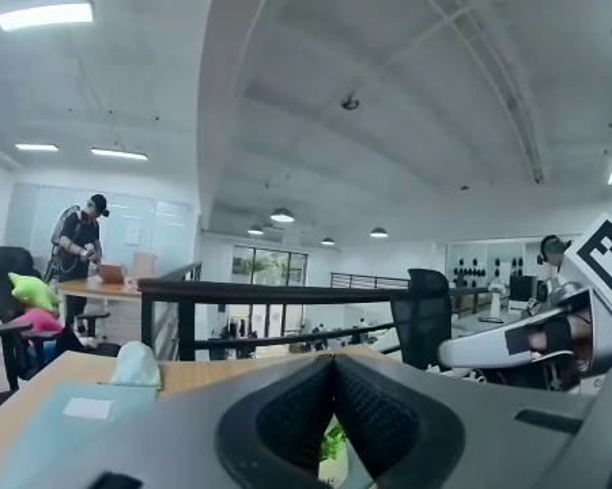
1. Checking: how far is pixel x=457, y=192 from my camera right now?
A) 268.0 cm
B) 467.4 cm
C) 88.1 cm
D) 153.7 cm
B
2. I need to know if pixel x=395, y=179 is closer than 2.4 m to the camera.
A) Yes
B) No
B
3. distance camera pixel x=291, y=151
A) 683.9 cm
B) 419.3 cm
B
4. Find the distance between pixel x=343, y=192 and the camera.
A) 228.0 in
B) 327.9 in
A
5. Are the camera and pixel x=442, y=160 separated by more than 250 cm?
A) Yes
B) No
A
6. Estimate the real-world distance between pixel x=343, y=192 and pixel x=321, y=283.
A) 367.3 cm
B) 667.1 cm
A
